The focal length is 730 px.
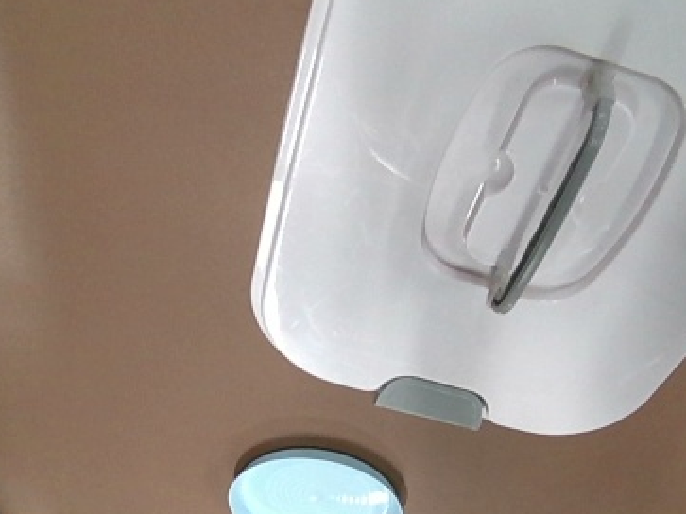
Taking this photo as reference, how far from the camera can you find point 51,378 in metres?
0.694

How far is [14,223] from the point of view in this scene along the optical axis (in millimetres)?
582

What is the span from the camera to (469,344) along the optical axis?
1.295 ft

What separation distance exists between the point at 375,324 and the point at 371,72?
5.53 inches

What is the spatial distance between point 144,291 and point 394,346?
28.7 cm

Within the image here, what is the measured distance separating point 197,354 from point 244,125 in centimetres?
23.6

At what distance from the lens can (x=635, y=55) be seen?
0.959ft

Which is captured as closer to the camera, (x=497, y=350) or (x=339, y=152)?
(x=339, y=152)

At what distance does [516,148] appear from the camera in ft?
1.061

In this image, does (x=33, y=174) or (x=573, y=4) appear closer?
(x=573, y=4)

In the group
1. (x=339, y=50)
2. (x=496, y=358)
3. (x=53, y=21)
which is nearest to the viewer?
(x=339, y=50)

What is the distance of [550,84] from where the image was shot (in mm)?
304

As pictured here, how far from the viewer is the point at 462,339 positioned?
0.393 meters

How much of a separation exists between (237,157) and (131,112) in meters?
0.077

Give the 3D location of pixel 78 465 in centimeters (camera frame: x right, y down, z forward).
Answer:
(-28.8, 22.7, 78.1)

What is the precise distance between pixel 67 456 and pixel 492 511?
458 millimetres

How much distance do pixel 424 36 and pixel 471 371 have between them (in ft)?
0.626

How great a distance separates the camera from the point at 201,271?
0.592 metres

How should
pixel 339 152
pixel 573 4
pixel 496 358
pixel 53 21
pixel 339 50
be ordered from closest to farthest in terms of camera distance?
pixel 573 4
pixel 339 50
pixel 339 152
pixel 496 358
pixel 53 21

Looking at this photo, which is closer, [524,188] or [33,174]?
[524,188]

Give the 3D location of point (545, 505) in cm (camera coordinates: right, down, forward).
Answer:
(21.0, 25.8, 73.6)

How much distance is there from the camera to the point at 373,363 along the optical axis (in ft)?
1.345

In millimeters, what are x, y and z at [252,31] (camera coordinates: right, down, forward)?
(-56, -139, 467)
